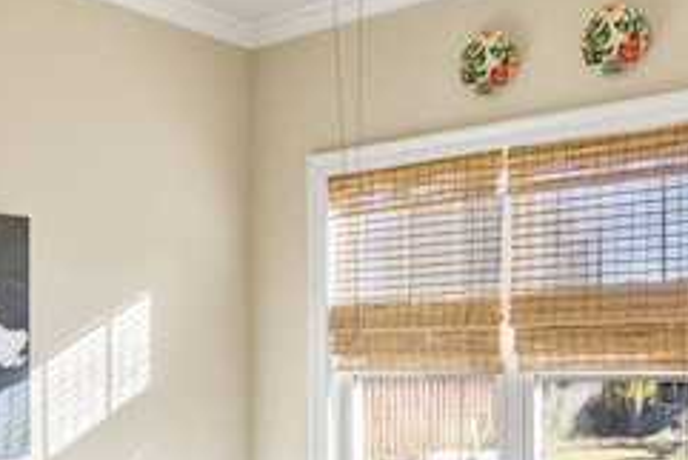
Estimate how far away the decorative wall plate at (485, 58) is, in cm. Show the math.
Opposite edges: (488, 28), (488, 95)
Physical size: about 23.5 cm
Size in pixels = 95 - 28 = 67 px
Focal length: about 1010 px
Distance from the camera = focal length * physical size / size in pixels = 1010 * 23.5 / 67 = 354.3 cm
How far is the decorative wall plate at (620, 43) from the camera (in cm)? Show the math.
Opposite edges: (614, 2), (614, 75)
Physical size: about 23.5 cm
Size in pixels = 75 - 2 = 73 px
Distance from the camera = focal length * physical size / size in pixels = 1010 * 23.5 / 73 = 325.1 cm
